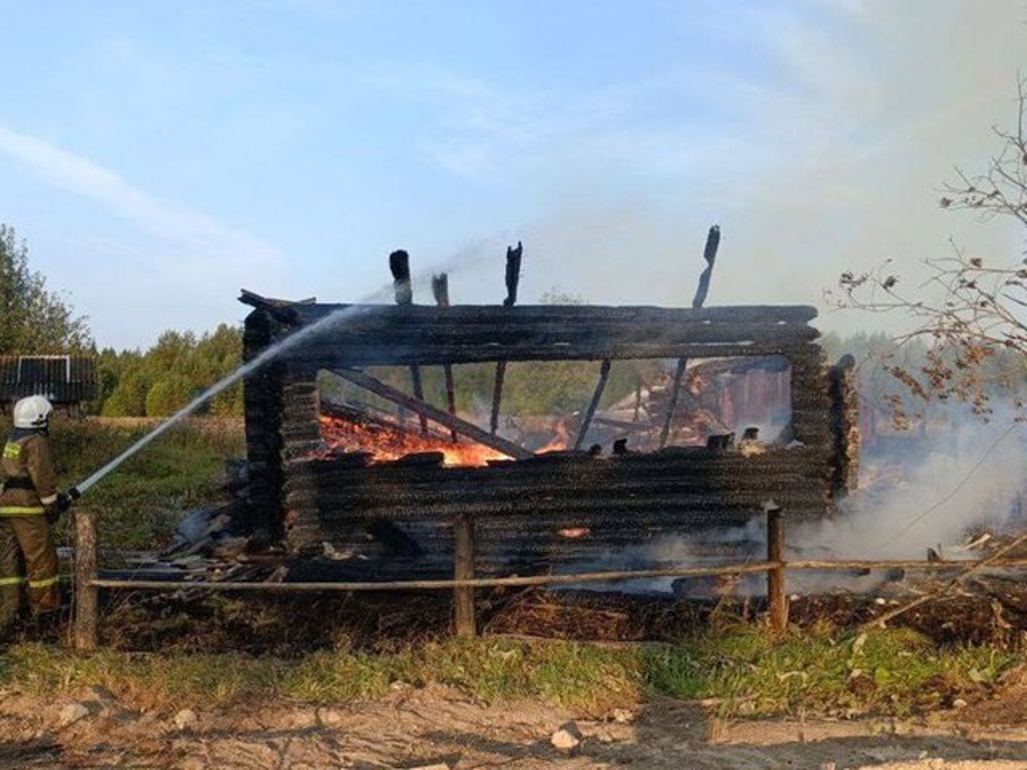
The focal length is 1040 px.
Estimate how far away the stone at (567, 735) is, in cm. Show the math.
Opposite edges: (549, 738), (582, 738)
True size ≈ 19.9 cm
Size in the image = 582 − 549 = 33 px
Distance = focal length × true size ÷ size in the image = 1040 × 19.9 ÷ 33 = 627.2 cm
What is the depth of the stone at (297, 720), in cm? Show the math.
Opposite edges: (281, 720), (316, 717)
True size ≈ 22.4 cm
Size in the image = √((316 − 281)² + (720 − 717)²) = 35 px
Distance = focal length × true size ÷ size in the image = 1040 × 22.4 ÷ 35 = 665.6 cm
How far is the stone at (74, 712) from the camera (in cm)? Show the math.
Opposite edges: (58, 721), (88, 708)
True size ≈ 20.9 cm
Size in the image = √((88 − 58)² + (721 − 708)²) = 33 px
Distance = focal length × true size ÷ size in the image = 1040 × 20.9 ÷ 33 = 658.7 cm
